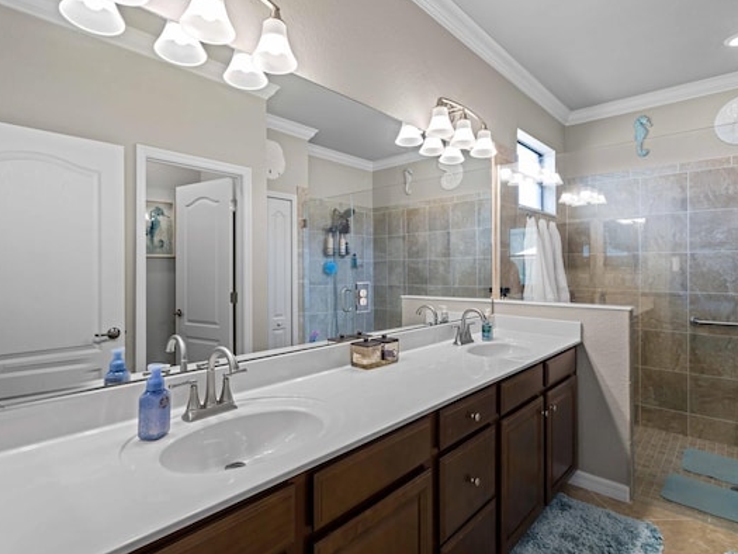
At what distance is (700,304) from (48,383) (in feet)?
11.0

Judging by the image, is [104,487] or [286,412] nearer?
[104,487]

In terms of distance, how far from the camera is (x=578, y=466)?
2376 mm

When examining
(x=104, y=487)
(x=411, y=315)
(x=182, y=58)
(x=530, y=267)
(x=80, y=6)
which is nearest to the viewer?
(x=104, y=487)

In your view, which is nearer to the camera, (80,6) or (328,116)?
(80,6)

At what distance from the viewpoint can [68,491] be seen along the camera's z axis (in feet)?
2.49

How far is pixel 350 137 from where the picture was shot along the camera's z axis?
1.81 meters

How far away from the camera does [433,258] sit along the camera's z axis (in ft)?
7.60

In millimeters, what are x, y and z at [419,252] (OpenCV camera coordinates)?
(270, -135, 2233)

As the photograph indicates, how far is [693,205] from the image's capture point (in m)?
2.70

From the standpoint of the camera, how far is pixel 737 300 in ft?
8.40

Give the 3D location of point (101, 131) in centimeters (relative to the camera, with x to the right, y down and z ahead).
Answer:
(-68, -37, 104)

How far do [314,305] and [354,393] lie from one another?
0.43 metres

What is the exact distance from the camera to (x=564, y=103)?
11.0 feet

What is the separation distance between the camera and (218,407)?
116cm

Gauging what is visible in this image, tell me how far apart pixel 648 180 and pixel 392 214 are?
2.02m

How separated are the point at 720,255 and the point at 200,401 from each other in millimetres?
3022

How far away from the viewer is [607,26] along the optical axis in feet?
7.64

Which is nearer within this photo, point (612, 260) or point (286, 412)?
point (286, 412)

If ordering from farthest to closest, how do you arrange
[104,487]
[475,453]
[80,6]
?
1. [475,453]
2. [80,6]
3. [104,487]

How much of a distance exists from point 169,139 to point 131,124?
10cm

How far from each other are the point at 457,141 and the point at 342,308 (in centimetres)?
122

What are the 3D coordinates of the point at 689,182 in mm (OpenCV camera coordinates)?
(2105, -628, 2752)
